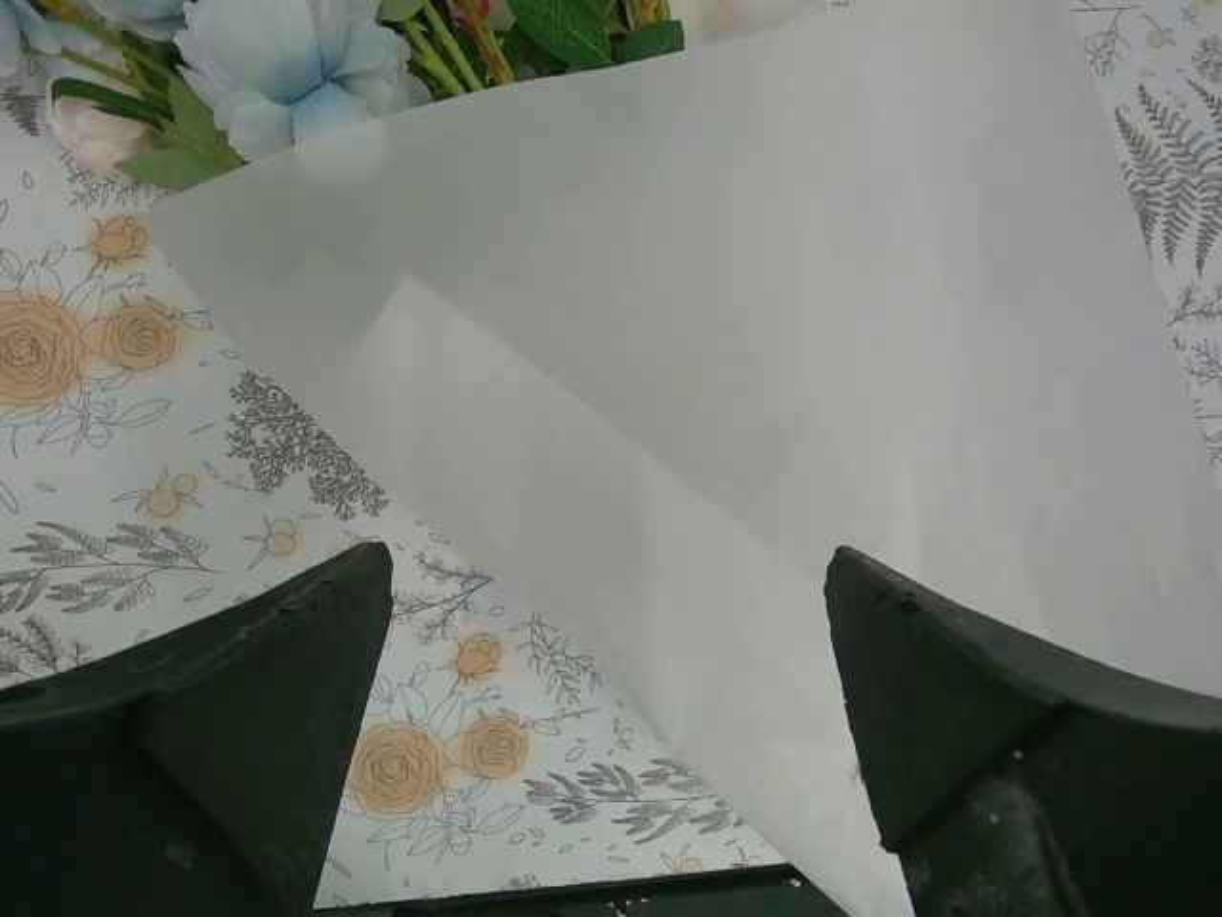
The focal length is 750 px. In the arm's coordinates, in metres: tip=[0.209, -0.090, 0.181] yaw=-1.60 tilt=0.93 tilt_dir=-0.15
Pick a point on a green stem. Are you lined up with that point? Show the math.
Green stem: pixel (443, 33)
Spot straight below the gripper: (538, 529)
Gap right in the picture ≈ -0.042 m
Gap up in the picture ≈ 0.177 m
Picture right, in the arm's axes = (cos(yaw), sin(yaw)) = (cos(-1.60), sin(-1.60)) = (-0.029, -1.000)
Picture up, in the arm's axes = (-sin(yaw), cos(yaw)) = (1.000, -0.029)
Move = gap right × picture right + gap up × picture up = -0.042 × (-0.029, -1.000) + 0.177 × (1.000, -0.029) = (0.178, 0.037) m
Goal = tip + move = (0.209, -0.090) + (0.178, 0.037) = (0.387, -0.053) m
Length of the move = √(0.178² + 0.037²) = 0.182 m
Lined up (within 0.02 m)? 0.182 ≥ 0.02, so no
